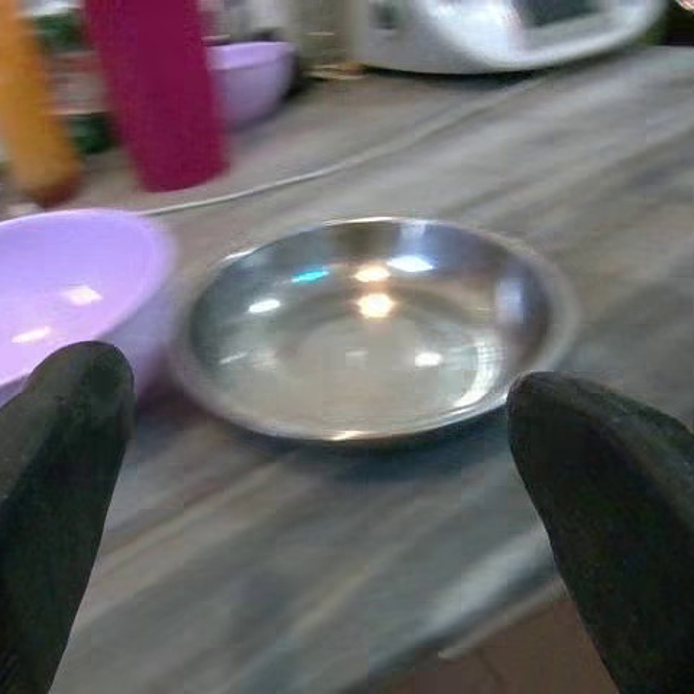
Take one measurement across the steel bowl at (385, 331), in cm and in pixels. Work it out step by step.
Physical span ≈ 14.9 cm
Edge pixels: (178, 331), (574, 331)
Span in pixels = 574 − 178 = 396 px
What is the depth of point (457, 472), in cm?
19.8
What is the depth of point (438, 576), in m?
0.17
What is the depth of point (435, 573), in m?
0.17
